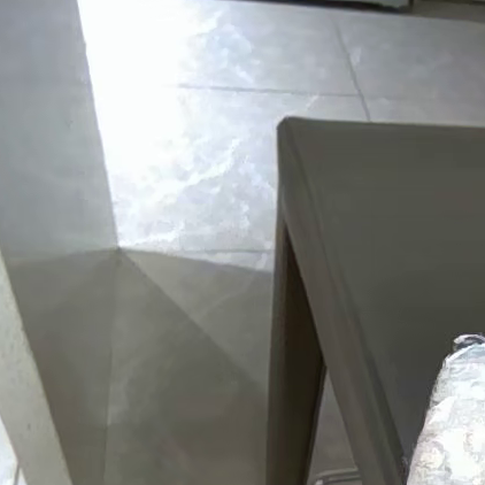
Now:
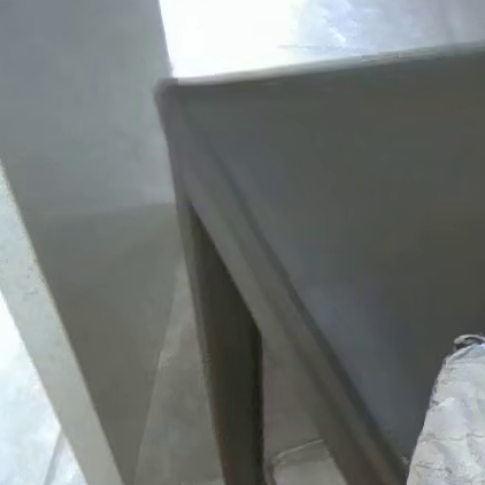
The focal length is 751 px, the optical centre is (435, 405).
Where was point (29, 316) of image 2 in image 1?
[9, 383]
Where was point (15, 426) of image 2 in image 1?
out of view
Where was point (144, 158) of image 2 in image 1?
[84, 208]
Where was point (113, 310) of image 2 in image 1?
[75, 369]
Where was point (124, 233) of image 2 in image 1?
[77, 288]
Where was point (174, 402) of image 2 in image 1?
[129, 458]
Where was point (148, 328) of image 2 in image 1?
[97, 383]
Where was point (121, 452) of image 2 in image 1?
out of view
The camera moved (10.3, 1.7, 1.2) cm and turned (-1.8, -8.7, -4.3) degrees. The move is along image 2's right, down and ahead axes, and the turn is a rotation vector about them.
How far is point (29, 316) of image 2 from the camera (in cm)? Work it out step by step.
Match in image 1: (9, 383)
Lens distortion: small
Without the rotation = (9, 383) rotated by (1.8, 8.7, 4.3) degrees = (151, 336)
Disparity in x = 151 - 29 = 122 px
Pixels from centre = 151 - 435 = -284 px
Depth = (focal length * move right - pixels from centre * move ahead) / disparity = (751 * 10.3 - (-284) * 1.2) / 122 = (7735.3 - (-340.8)) / 122 = 8076.1 / 122 = 66.2 cm
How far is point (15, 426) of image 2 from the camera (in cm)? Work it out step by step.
Match in image 1: out of view, so can't triangulate
Estimated depth ~ 94.1 cm
